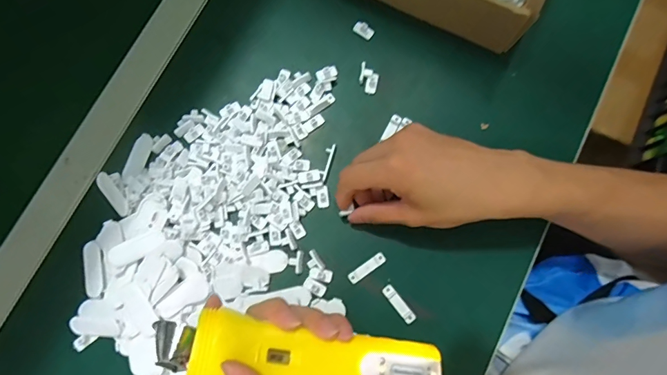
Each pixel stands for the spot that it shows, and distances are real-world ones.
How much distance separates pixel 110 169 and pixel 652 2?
84.4cm

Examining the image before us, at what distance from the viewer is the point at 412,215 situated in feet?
1.06

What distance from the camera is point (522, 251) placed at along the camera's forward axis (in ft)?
1.23

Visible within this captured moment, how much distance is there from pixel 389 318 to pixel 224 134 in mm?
227

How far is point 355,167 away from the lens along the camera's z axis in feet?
1.06

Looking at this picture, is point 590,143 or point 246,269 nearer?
point 246,269

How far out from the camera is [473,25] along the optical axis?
1.251 feet

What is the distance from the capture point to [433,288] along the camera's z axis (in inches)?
14.66

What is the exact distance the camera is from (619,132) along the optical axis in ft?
2.03

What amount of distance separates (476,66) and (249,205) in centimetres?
26.3

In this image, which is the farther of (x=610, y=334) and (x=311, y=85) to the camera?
(x=311, y=85)

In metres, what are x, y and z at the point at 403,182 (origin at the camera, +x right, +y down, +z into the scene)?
(0.052, -0.004, 0.300)

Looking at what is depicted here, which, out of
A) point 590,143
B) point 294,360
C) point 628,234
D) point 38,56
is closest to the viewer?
point 294,360

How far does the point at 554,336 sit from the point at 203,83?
0.41 meters

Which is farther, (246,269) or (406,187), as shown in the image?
(246,269)

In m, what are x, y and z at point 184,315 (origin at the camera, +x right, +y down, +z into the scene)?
(-0.129, 0.111, 0.354)

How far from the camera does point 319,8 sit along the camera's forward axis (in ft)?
1.39

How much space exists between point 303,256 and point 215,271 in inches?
3.13

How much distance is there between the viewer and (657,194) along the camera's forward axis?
32.2 centimetres

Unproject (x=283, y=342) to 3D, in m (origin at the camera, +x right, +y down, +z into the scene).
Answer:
(-0.031, 0.097, 0.253)

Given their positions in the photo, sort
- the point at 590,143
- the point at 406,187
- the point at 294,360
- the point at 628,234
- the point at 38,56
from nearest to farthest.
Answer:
the point at 294,360 → the point at 406,187 → the point at 628,234 → the point at 38,56 → the point at 590,143

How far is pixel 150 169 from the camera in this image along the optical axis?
0.38m

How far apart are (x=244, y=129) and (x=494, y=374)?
334 millimetres
